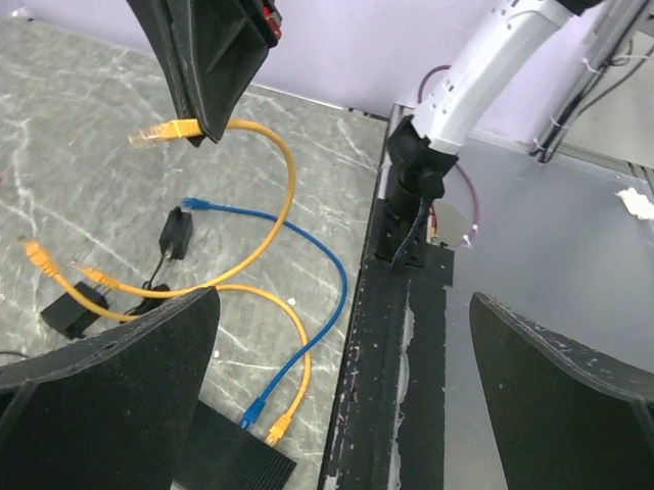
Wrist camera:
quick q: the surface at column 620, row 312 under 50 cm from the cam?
No
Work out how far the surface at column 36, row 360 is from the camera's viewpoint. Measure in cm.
In this image, the depth of the surface at column 36, row 360 is roughly 9.0 cm.
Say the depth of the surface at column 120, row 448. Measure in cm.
The surface at column 120, row 448 appears at a camera distance of 9.3 cm.
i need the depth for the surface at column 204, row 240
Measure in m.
The range from the camera to the surface at column 204, row 240 is 0.576 m.
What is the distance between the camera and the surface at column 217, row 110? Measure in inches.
The distance from the camera to the surface at column 217, row 110 is 10.2 in.
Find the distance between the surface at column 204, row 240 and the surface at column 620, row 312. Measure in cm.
Taking depth into account, the surface at column 204, row 240 and the surface at column 620, row 312 are 59.8 cm apart.
